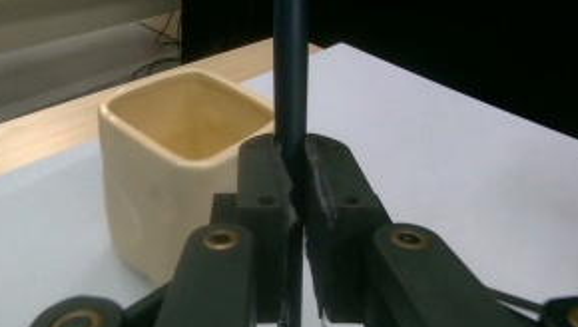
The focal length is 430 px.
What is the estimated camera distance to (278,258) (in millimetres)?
76

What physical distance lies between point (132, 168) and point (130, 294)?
0.090 m

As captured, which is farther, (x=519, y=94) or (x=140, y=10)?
(x=140, y=10)

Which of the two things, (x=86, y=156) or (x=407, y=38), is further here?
(x=407, y=38)

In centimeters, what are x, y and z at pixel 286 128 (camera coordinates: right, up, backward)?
(-0.1, 0.7, -9.1)

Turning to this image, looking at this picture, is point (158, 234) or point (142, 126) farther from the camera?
point (142, 126)

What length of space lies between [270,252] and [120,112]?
0.184 metres

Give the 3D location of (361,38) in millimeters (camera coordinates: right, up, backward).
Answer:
(191, 332, -1156)

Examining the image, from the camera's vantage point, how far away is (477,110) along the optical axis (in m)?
0.534

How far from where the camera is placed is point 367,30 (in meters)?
1.135

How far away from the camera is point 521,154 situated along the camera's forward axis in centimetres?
47.0

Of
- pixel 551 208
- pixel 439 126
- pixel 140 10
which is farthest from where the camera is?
pixel 140 10

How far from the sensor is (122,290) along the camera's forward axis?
0.842 feet

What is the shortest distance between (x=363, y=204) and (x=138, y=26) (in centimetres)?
225.7

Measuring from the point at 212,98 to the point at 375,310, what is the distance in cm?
21.2

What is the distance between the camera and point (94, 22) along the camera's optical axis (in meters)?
1.468

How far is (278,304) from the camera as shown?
0.078 m

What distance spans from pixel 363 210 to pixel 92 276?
0.235 meters

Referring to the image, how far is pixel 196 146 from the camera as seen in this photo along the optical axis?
291mm

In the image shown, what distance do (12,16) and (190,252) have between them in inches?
59.27

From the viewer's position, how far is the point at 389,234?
0.075 meters

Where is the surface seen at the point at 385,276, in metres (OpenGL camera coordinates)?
(0.014, -0.017, -0.068)

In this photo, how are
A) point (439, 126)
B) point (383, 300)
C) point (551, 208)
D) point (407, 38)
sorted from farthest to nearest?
point (407, 38) → point (439, 126) → point (551, 208) → point (383, 300)
